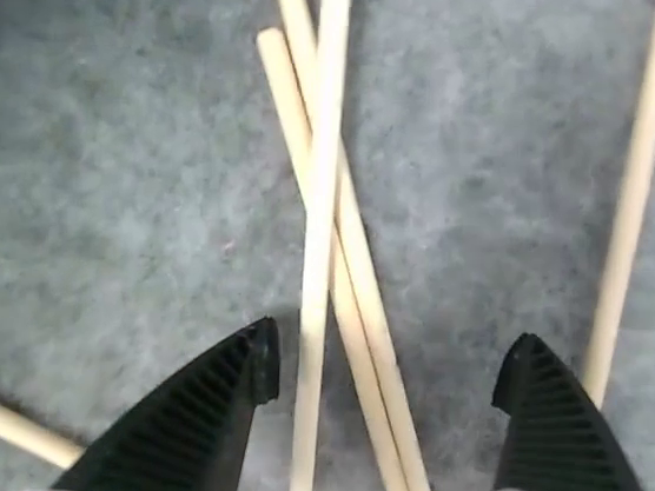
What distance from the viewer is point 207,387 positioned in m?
0.101

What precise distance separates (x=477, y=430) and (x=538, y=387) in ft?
0.168

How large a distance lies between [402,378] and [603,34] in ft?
0.315

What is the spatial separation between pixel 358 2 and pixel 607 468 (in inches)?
3.93

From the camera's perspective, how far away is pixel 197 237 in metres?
0.123

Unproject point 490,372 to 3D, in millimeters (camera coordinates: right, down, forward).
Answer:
(44, 34, 142)

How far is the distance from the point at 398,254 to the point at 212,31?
0.216 feet

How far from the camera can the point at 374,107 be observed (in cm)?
12.2

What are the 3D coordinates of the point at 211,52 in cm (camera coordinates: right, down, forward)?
(-2.5, -4.1, 11.4)

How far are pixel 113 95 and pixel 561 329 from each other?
12.4 cm

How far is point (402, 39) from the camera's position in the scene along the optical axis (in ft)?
0.390

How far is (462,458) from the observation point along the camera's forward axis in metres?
0.148

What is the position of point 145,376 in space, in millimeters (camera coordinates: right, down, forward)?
(-45, 32, 130)

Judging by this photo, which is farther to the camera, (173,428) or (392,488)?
(392,488)

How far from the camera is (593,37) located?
0.409 feet

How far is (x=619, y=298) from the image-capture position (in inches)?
5.47

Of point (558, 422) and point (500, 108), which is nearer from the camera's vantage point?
point (558, 422)

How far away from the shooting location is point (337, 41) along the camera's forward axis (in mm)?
112

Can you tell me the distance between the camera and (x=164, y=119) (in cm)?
11.6

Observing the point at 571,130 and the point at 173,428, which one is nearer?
the point at 173,428

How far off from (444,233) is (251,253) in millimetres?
48
